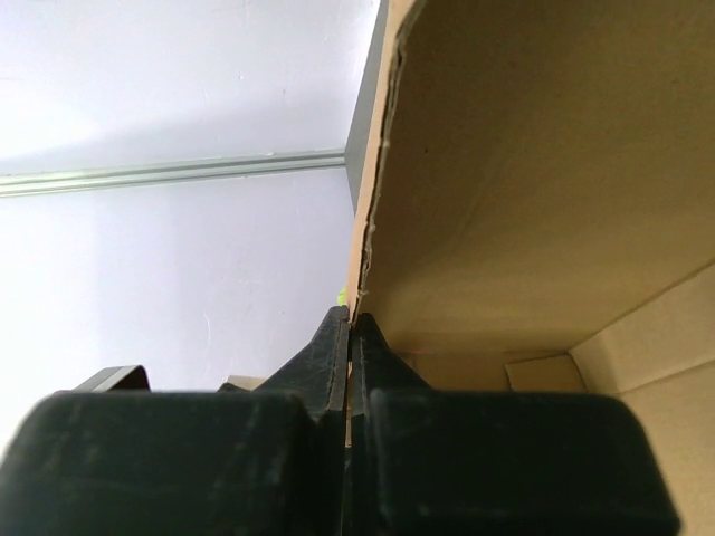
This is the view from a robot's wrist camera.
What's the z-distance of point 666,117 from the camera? 9.5 centimeters
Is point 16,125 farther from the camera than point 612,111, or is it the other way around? point 16,125
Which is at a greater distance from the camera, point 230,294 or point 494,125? point 230,294
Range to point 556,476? 3.1 centimeters
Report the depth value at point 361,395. 7.7 centimeters
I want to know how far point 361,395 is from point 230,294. 78.3 centimeters
